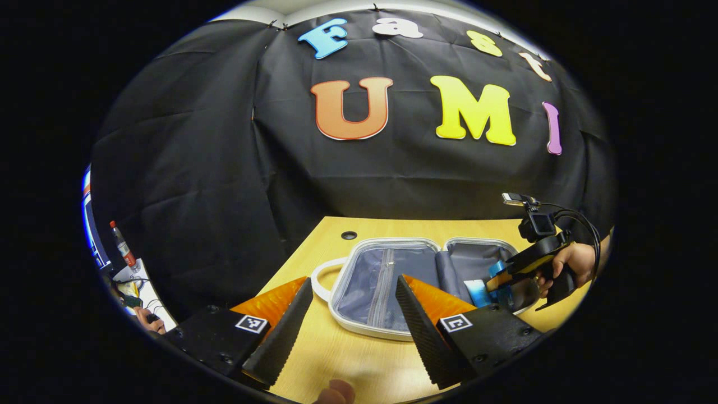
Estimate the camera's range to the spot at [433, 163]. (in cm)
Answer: Estimated at 55.9 centimeters.
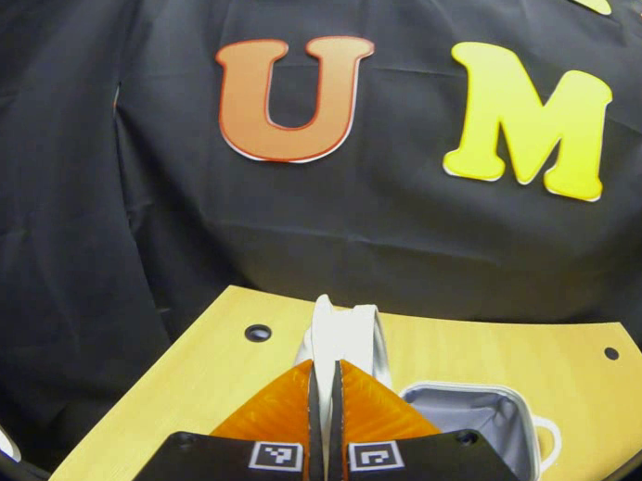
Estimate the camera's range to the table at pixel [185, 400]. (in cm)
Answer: Estimated at 36.0 centimeters.
